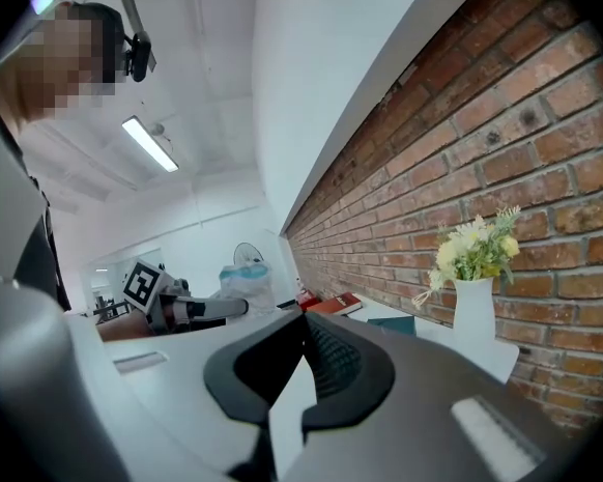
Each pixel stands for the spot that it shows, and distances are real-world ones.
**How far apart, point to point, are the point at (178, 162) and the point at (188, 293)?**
roughly 322.4 cm

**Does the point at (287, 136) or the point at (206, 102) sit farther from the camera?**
the point at (206, 102)

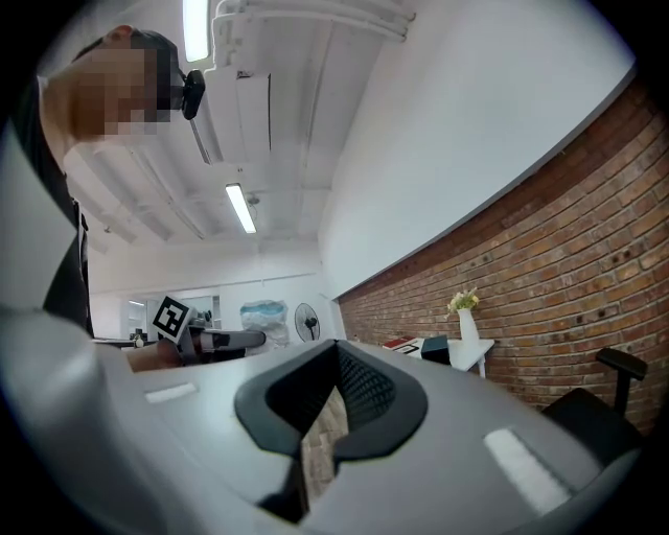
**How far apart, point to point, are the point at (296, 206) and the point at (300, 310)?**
roughly 202.2 cm

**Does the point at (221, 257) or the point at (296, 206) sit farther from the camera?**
the point at (221, 257)

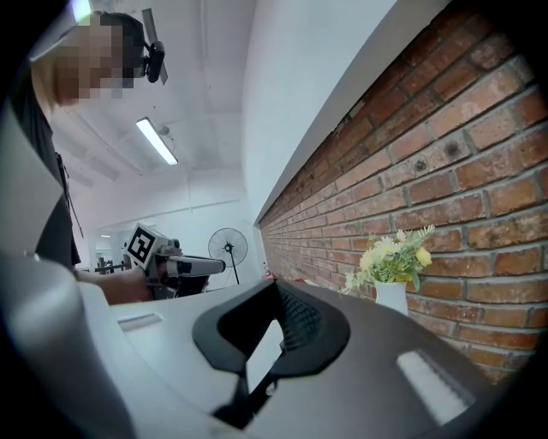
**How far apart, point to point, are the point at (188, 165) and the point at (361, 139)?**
roughly 360.6 cm

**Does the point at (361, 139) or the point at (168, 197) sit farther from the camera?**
the point at (168, 197)

